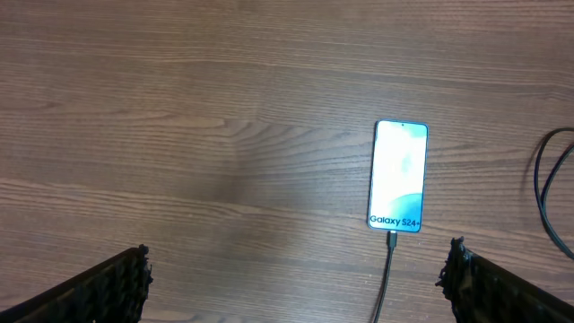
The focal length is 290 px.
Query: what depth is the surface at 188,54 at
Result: From where the picture was taken, the surface at 188,54 is about 0.443 m away.
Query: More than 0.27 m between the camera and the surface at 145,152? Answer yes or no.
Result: yes
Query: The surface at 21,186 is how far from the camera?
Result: The estimated depth of the surface at 21,186 from the camera is 0.431 m.
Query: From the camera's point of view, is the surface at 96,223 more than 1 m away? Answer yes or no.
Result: no
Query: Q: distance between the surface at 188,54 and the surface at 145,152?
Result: Taking depth into account, the surface at 188,54 and the surface at 145,152 are 0.162 m apart.
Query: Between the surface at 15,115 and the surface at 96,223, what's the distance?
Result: From the surface at 15,115 to the surface at 96,223 it is 0.210 m.
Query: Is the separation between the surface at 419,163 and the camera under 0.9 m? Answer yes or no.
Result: yes
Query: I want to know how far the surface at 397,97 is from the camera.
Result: In this image, the depth of the surface at 397,97 is roughly 0.435 m.
